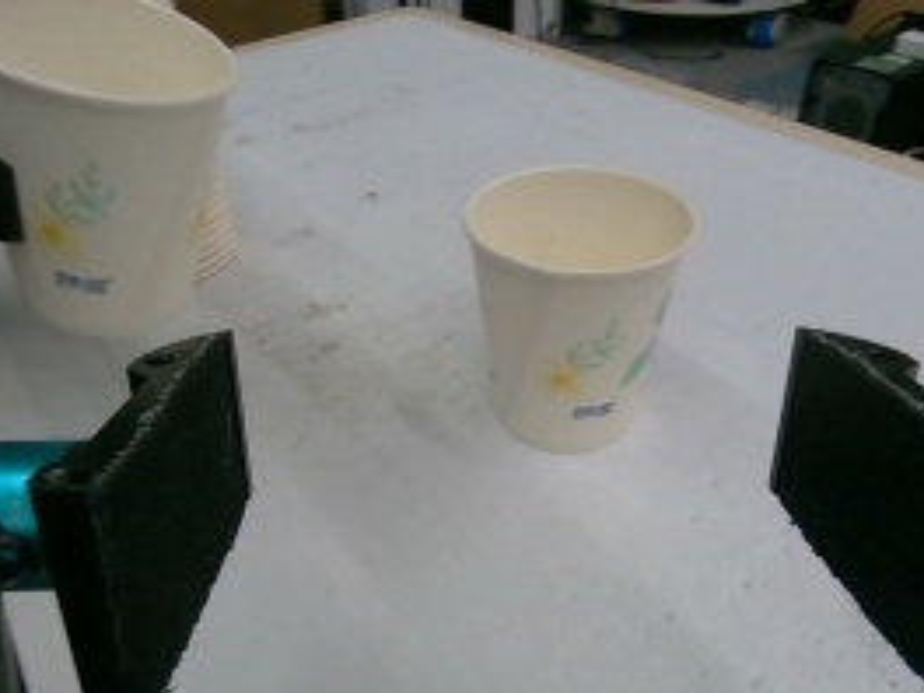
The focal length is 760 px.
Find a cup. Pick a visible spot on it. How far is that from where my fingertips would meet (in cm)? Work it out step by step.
Where the fingertips would meet: pixel (511, 463), depth ≈ 11.2 cm
Cup: pixel (579, 229), depth ≈ 27.2 cm
Forward = object depth - fingertip depth = 27.2 - 11.2 = 16.0 cm
Right of the fingertips ≈ 3.7 cm
Down from the fingertips ≈ -7.4 cm
Total distance = √(forward² + right² + down²) = √(16.0² + 3.7² + (-7.4)²) = 18.0 cm
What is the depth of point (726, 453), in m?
0.272
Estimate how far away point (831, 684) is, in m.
0.205
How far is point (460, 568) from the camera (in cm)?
23.8
